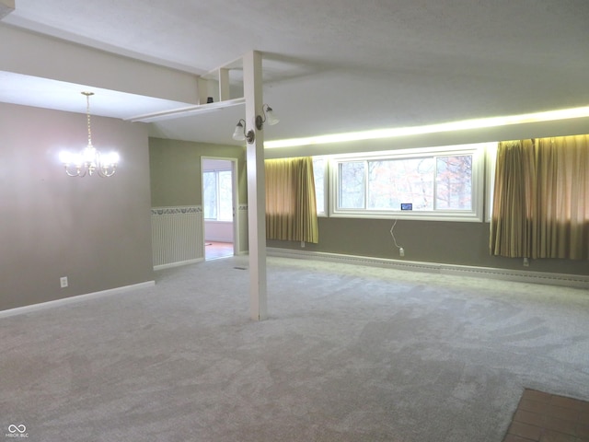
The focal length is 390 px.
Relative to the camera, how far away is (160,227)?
6805mm

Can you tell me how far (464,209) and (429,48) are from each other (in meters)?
3.66

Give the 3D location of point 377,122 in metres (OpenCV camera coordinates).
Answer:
(1.22, -1.45, 5.71)

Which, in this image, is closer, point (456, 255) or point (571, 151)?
point (571, 151)

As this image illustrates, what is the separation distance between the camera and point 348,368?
2910 mm

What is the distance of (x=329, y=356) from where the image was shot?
10.2 ft

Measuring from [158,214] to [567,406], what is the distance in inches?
240

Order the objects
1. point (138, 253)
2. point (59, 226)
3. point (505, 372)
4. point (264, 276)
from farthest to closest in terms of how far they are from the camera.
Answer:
1. point (138, 253)
2. point (59, 226)
3. point (264, 276)
4. point (505, 372)

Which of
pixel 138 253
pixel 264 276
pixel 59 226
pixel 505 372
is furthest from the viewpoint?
pixel 138 253

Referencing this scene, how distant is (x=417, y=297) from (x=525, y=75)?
265cm

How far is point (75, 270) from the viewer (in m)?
4.77

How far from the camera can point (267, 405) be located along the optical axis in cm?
242

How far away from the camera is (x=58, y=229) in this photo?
15.1ft

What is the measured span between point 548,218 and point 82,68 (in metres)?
5.76

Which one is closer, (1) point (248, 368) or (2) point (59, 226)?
(1) point (248, 368)

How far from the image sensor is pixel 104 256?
507cm

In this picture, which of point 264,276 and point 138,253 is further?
point 138,253

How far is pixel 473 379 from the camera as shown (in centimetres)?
272

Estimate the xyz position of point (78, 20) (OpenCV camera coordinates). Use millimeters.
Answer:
(-1533, -1422, 2770)

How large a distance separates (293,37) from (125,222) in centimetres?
357

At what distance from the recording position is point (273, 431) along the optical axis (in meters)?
2.17

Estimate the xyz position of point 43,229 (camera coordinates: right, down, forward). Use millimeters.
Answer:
(-2881, 100, 4480)

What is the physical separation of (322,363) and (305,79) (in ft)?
8.75
